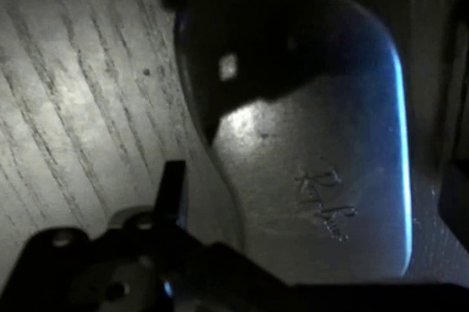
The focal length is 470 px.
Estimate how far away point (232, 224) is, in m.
0.234
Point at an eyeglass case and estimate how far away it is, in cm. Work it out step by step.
Pixel: (310, 157)
Edge pixels: (205, 143), (405, 110)
Apparent size = √((405 − 205)² + (143 − 110)²) = 203 px
True size ≈ 7.4 cm
Depth = focal length × true size ÷ apparent size = 470 × 7.4 ÷ 203 = 17.1 cm
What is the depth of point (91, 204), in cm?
22.1
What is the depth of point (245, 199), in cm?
18.9
